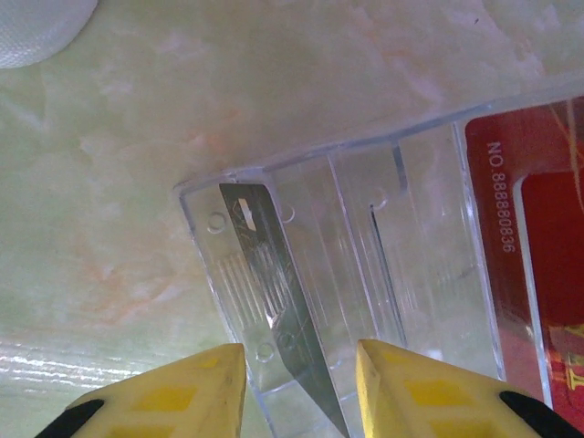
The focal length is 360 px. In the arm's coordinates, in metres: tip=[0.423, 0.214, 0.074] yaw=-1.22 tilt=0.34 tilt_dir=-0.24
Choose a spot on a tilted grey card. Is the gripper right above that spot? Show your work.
Tilted grey card: at (274, 283)
Where the gripper would land: (271, 285)
Gap right in the picture: about 0.001 m
Gap up in the picture: about 0.001 m
Picture right, in the arm's axes = (cos(yaw), sin(yaw)) = (cos(-1.22), sin(-1.22)) = (0.344, -0.939)
Picture up, in the arm's axes = (-sin(yaw), cos(yaw)) = (0.939, 0.344)
Move = gap right * picture right + gap up * picture up = 0.001 * (0.344, -0.939) + 0.001 * (0.939, 0.344) = (0.001, -0.001) m
Target = tip + move = (0.423, 0.214) + (0.001, -0.001) = (0.424, 0.213) m
Distance to move = sqrt(0.001^2 + (-0.001)^2) = 0.001 m
Lined up (within 0.02 m)? 0.001 < 0.02, so yes
